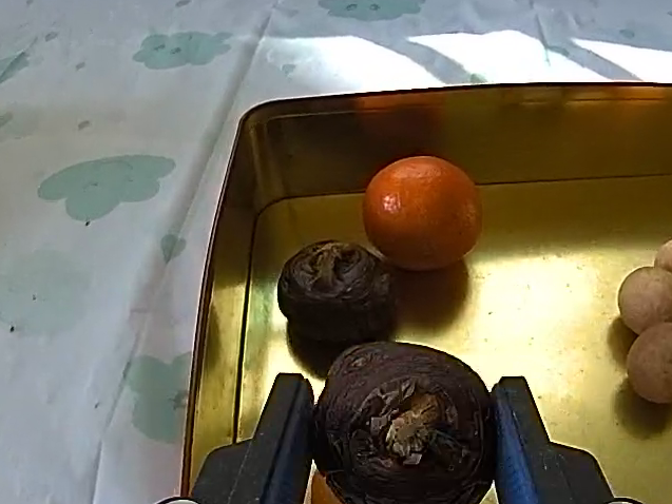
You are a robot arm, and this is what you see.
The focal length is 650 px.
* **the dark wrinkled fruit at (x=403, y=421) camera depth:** 4.1 in
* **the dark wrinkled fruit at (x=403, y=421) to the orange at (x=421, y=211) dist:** 4.5 in
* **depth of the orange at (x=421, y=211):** 8.4 in
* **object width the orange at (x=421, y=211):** 1.6 in
